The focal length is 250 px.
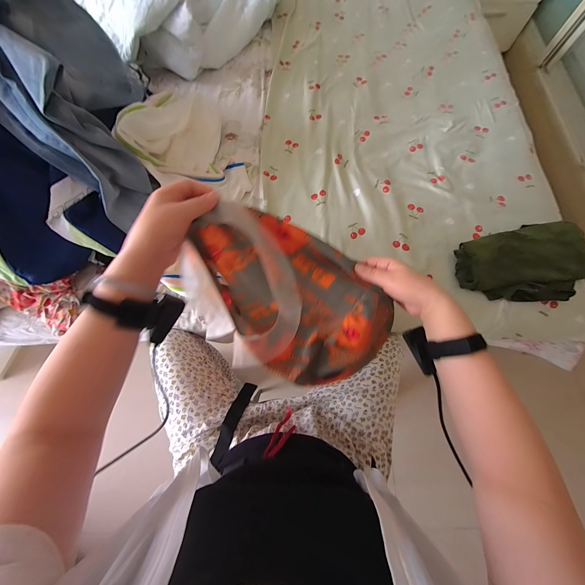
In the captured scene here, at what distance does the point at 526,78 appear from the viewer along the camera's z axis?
1.388 metres

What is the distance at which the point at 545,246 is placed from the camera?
61.3 centimetres

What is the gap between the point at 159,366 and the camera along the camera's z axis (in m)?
0.566

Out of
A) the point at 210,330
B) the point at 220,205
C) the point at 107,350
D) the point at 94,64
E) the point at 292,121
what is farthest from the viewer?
the point at 292,121

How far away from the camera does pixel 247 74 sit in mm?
840

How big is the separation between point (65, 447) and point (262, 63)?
112.4cm

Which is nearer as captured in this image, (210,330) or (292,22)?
(210,330)

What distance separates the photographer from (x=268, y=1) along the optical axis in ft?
2.853

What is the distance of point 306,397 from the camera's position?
560mm

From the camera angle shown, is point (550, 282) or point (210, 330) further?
point (550, 282)

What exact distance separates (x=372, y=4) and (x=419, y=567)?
1.593 metres

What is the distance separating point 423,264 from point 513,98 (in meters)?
0.698

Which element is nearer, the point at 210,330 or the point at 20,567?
the point at 20,567

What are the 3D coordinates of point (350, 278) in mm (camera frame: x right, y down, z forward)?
(88, -21, 376)

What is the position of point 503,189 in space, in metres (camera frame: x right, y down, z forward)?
(0.601, -0.291, 0.706)

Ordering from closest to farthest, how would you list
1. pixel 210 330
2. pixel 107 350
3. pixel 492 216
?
pixel 107 350
pixel 210 330
pixel 492 216

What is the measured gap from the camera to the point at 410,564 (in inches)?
7.89

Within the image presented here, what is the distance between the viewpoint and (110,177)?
1.801 ft

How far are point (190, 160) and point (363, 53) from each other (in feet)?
2.508

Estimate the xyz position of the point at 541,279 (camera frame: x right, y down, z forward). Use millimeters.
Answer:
(604, -31, 604)

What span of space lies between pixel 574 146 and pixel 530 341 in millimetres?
1290

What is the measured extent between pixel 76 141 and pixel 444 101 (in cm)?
103.9

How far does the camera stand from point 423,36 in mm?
936
